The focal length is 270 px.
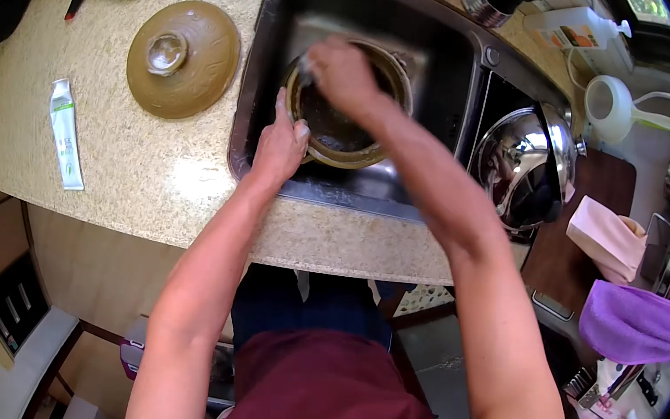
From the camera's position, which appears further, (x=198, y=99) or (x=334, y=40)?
(x=334, y=40)

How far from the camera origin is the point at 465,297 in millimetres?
229

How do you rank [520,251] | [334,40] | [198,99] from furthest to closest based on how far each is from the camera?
[520,251] → [334,40] → [198,99]

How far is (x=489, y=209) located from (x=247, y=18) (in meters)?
0.382

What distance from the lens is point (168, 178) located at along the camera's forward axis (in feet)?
1.130

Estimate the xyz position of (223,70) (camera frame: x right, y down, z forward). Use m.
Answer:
(-0.138, -0.177, 0.289)

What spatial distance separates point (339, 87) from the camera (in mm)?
325

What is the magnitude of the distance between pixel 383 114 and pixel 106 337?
8.070 ft

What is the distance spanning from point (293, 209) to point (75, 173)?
387 mm

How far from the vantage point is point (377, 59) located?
38.5 cm

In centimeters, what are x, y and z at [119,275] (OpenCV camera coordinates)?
(-140.2, 45.0, 132.8)

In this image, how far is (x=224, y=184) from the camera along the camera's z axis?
36.5 centimetres

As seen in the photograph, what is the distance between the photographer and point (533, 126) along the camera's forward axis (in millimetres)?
396

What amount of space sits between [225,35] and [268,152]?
173mm

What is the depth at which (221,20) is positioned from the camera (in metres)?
0.264

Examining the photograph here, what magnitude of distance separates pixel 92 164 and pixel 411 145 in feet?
1.589

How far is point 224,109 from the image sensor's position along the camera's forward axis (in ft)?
1.070

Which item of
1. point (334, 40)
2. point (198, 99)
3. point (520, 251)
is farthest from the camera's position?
point (520, 251)

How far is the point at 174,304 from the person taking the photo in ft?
0.732

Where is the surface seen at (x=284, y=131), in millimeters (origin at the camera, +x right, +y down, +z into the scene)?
(-70, -110, 367)

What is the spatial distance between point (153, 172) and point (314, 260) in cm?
29.1
